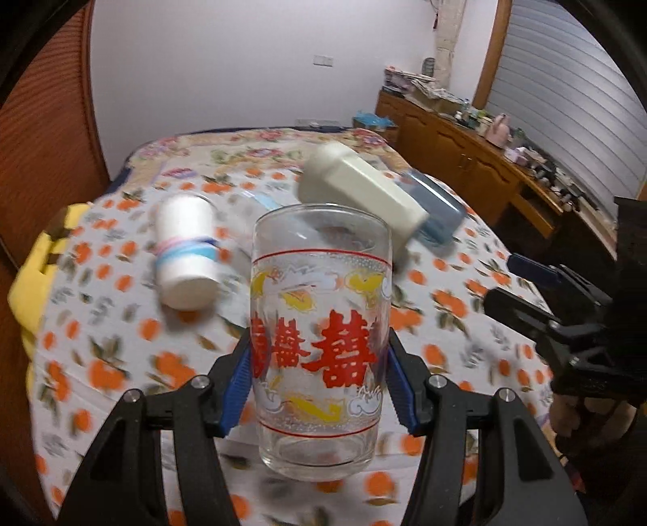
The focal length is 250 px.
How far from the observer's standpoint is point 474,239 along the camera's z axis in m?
0.34

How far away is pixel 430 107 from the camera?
4.571ft

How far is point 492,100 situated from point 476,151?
29.69 inches

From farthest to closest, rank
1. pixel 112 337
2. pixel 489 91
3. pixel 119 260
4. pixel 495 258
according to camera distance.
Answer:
1. pixel 489 91
2. pixel 495 258
3. pixel 119 260
4. pixel 112 337

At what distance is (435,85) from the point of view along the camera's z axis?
150.3 cm

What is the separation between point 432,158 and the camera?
1.51 meters

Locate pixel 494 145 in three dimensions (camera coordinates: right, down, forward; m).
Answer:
(1.125, -0.799, 1.180)

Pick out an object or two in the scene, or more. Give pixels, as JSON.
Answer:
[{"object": "yellow plush", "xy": [28, 279]}, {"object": "orange-print tablecloth", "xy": [101, 356]}, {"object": "clear glass cup", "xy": [319, 336]}]

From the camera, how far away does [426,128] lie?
1468mm

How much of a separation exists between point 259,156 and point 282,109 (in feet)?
3.86

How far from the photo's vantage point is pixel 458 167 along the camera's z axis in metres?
1.32

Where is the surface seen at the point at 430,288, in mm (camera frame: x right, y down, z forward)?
(121, 22, 256)

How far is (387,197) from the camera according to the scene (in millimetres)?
230

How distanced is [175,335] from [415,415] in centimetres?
18.5

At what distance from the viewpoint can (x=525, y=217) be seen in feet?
3.43

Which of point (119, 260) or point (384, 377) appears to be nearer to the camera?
point (384, 377)

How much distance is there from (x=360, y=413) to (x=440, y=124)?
5.968 feet

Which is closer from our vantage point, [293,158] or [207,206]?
[207,206]
